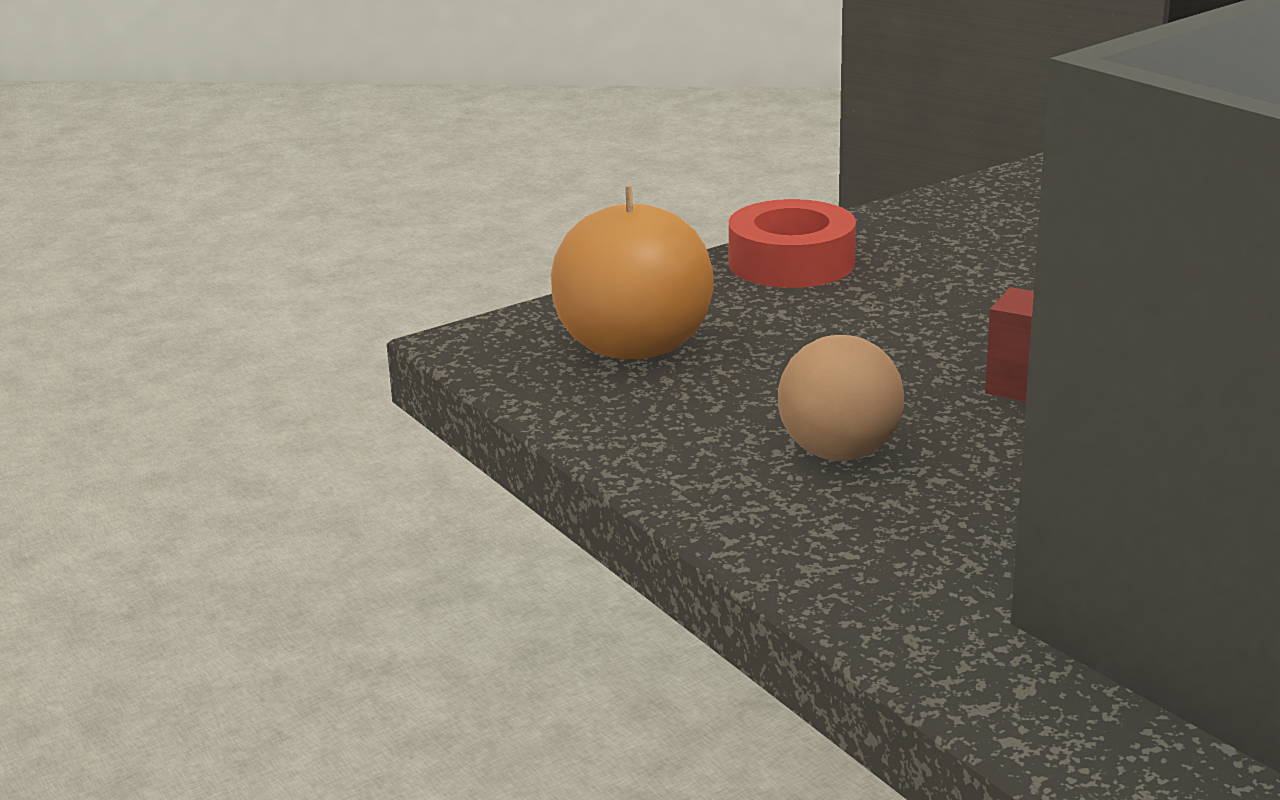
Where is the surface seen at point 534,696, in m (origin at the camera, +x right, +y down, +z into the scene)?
(-0.112, 0.315, 1.983)

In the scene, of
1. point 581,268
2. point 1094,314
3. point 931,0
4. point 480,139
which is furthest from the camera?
point 480,139

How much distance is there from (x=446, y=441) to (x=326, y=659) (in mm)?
1391

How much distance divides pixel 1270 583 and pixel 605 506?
0.759 feet

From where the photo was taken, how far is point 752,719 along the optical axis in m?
1.94

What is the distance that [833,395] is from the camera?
614 millimetres

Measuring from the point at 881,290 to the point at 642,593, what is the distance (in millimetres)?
211

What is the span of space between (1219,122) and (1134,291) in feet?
0.17

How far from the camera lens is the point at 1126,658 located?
0.51 m

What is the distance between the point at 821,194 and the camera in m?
3.31

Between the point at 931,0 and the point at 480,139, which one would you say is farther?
the point at 480,139

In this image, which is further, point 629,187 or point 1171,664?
point 629,187

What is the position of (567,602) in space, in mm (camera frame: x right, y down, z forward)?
(-83, 233, 2146)

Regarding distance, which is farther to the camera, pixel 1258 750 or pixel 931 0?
pixel 931 0

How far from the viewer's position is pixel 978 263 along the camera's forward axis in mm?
793

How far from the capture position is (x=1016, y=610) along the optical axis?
1.783 ft

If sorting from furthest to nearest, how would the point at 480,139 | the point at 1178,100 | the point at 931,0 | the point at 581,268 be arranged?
the point at 480,139 > the point at 931,0 > the point at 581,268 > the point at 1178,100

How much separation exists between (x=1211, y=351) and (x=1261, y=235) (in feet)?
0.11

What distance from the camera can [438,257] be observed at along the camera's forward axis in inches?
122.19

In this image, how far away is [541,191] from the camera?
11.065 ft

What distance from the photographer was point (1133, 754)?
0.49 metres

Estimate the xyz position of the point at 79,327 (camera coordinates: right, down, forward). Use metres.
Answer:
(-0.868, -0.112, 2.890)

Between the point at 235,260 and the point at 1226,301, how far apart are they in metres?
2.80
